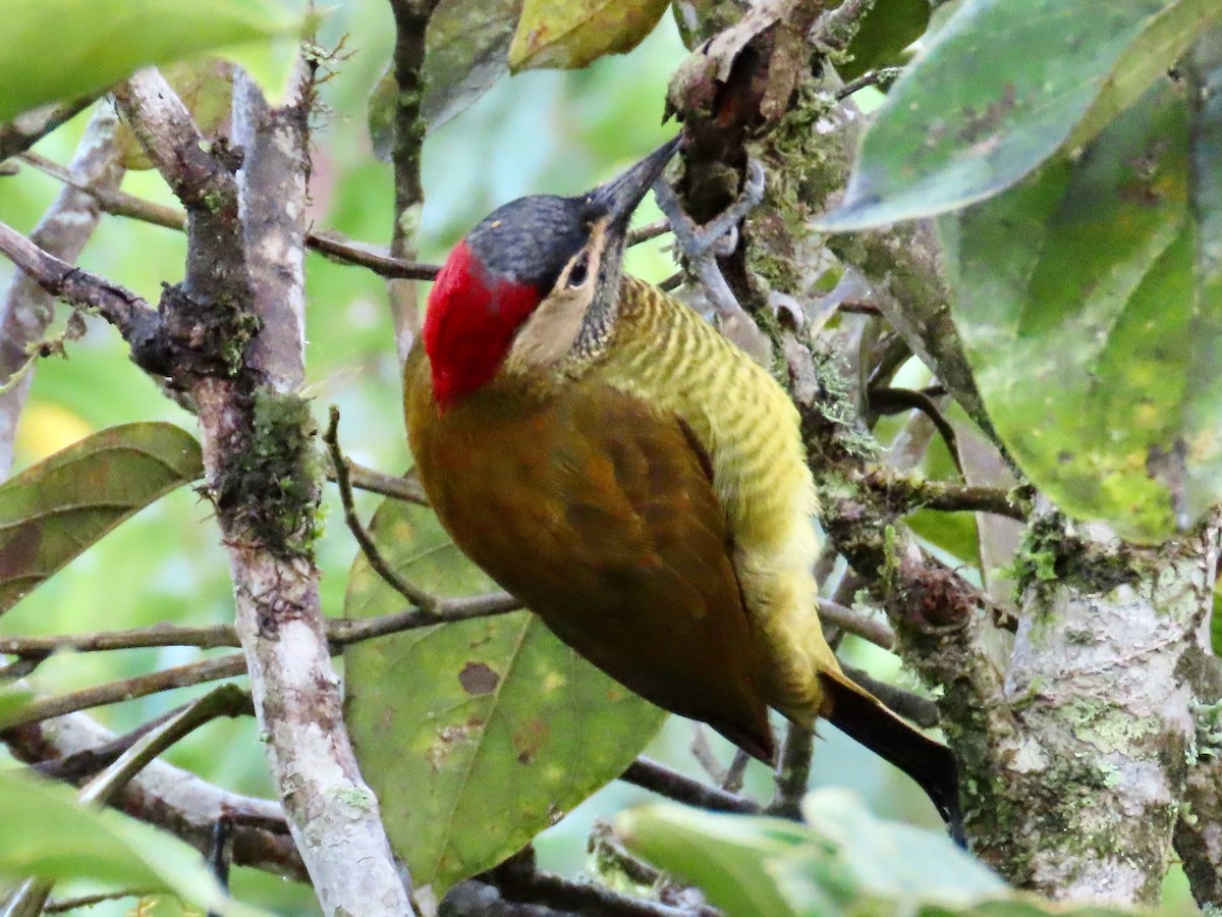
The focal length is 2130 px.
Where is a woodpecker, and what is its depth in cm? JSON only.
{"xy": [634, 476], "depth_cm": 49.8}
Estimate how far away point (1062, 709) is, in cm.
40.8
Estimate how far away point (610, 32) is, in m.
0.467
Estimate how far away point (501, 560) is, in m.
0.486
